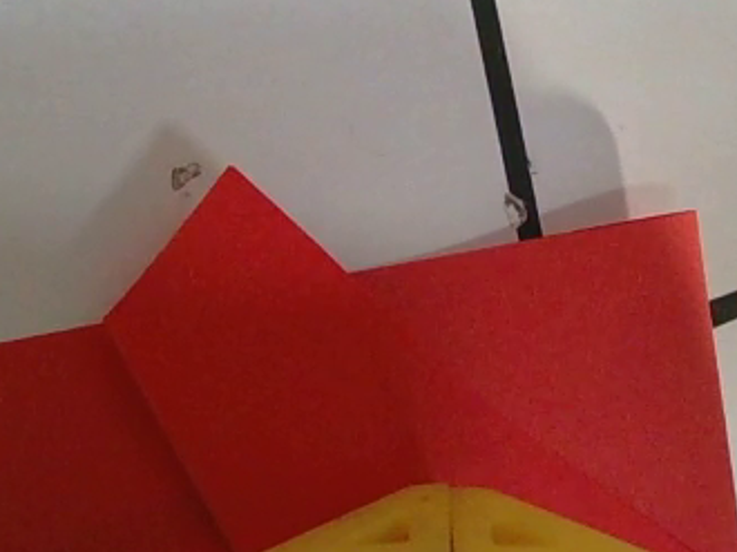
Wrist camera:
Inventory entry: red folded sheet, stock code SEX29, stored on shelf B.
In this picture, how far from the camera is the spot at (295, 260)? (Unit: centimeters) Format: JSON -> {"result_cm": 8.8}
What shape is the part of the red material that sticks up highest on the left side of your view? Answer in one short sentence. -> It is a pointed corner, like the tip of a square turned on its side.
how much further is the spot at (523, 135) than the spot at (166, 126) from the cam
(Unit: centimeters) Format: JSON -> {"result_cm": 2.3}
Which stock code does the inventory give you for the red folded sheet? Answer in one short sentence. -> The stock code is SEX29.
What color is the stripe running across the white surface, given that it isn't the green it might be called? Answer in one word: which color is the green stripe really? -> Black
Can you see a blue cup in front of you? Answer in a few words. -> No, there isn't one.
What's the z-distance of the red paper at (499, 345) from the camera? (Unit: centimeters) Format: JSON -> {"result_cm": 10.1}
